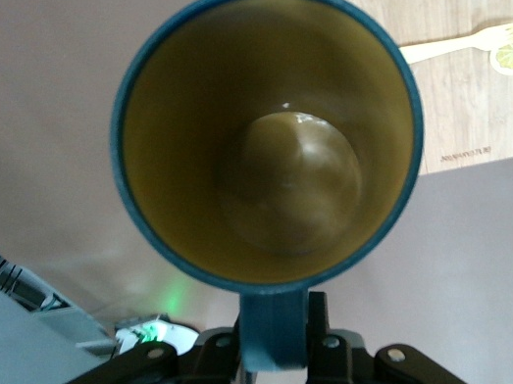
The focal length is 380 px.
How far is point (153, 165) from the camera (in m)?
0.11
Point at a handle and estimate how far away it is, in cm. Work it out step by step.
Location: (273, 318)
Edges: (239, 334), (305, 329)
Apparent size = √((305 - 239)² + (334 - 329)²) = 66 px
True size ≈ 1.9 cm
Depth = focal length × true size / apparent size = 380 × 1.9 / 66 = 10.9 cm
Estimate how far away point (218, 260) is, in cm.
11.3
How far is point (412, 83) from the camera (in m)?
0.10
